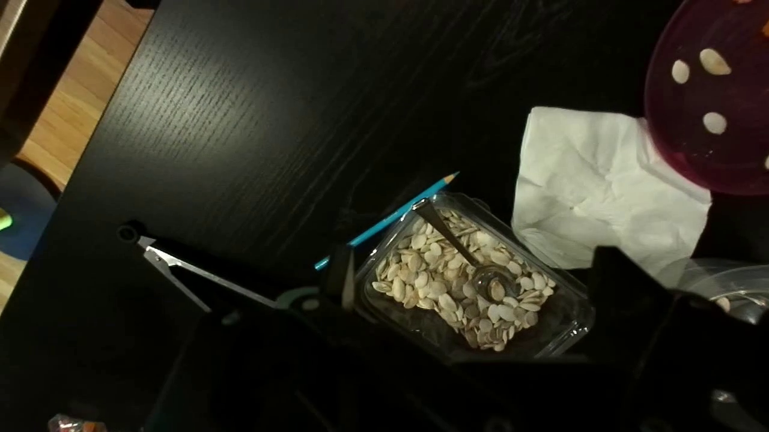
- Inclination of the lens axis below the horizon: 66°
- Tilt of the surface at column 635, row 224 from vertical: 88°
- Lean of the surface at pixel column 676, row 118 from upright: 81°
